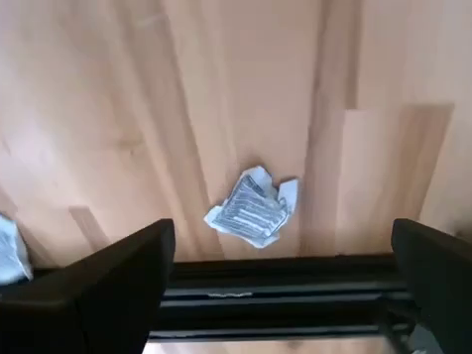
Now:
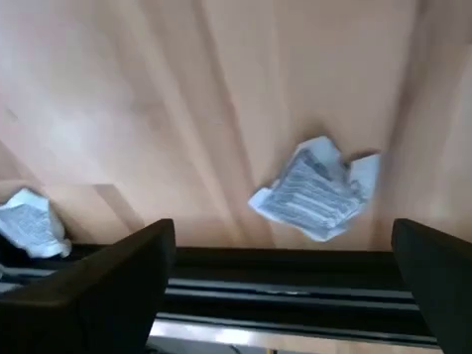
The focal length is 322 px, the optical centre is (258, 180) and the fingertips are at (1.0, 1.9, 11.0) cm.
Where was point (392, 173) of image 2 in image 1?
[308, 193]
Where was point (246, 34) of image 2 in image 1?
[210, 94]
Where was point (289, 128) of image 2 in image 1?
[236, 159]
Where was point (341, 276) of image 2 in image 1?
[276, 276]
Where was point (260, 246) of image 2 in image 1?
[210, 258]
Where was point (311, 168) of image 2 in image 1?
[252, 189]
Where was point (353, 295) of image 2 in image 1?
[290, 293]
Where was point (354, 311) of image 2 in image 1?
[290, 309]
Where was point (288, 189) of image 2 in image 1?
[234, 206]
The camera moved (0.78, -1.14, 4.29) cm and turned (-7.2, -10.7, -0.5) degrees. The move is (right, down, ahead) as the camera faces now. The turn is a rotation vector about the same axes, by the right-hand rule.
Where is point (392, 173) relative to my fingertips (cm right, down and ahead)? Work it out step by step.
In image 1: (308, 193)
Lens distortion: small
With the camera's turn undone = (308, 193) rotated by (7.2, 10.7, 0.5) degrees = (373, 153)
Parallax in y = 153 - 173 = -20 px
Pixels from centre = 153 - 180 = -27 px
Depth = (focal length * move down - pixels from centre * move ahead) / parallax = (322 * (-1.14) - (-27) * 4.29) / (-20) = (-367.08 - (-115.83)) / (-20) = -251.25 / (-20) = 12.6 cm
Right of the camera = (x - centre x) * depth / focal length = (392 - 258) * 12.6 / 322 = 5.2 cm
Down from the camera = (y - centre y) * depth / focal length = (173 - 180) * 12.6 / 322 = -0.3 cm
From the fingertips = (right, down, depth) - fingertips = (5.2, -0.3, 12.6) - (1.0, 1.9, 11.0) = (4.2, -2.2, 1.6) cm
Between the fingers? no
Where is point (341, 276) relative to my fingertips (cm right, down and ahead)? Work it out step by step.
In image 1: (276, 276)
Lens distortion: small
With the camera's turn undone = (276, 276) rotated by (7.2, 10.7, 0.5) degrees = (336, 236)
Parallax in y = 236 - 276 = -40 px
Pixels from centre = 236 - 180 = 56 px
Depth = (focal length * move down - pixels from centre * move ahead) / parallax = (322 * (-1.14) - 56 * 4.29) / (-40) = (-367.08 - 240.24) / (-40) = -607.32 / (-40) = 15.2 cm
Right of the camera = (x - centre x) * depth / focal length = (341 - 258) * 15.2 / 322 = 3.9 cm
Down from the camera = (y - centre y) * depth / focal length = (276 - 180) * 15.2 / 322 = 4.5 cm
From the fingertips = (right, down, depth) - fingertips = (3.9, 4.5, 15.2) - (1.0, 1.9, 11.0) = (2.9, 2.6, 4.2) cm
Between the fingers? no
